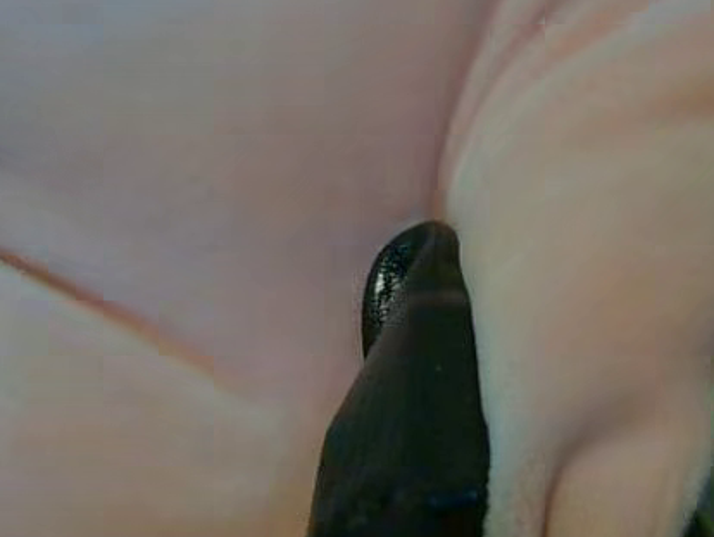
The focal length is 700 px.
the spot at column 561, row 92 camera depth	0.075 metres
the spot at column 651, row 107 depth estimate	0.068 metres
camera-to-spot at column 575, row 23 distance	0.083 metres
the spot at column 651, row 107 → the spot at column 559, row 356 length	0.029 metres
Distance (the spot at column 575, row 23, the spot at column 369, row 71)	0.029 metres
which nearer the spot at column 559, row 356 vs the spot at column 537, row 68	the spot at column 559, row 356
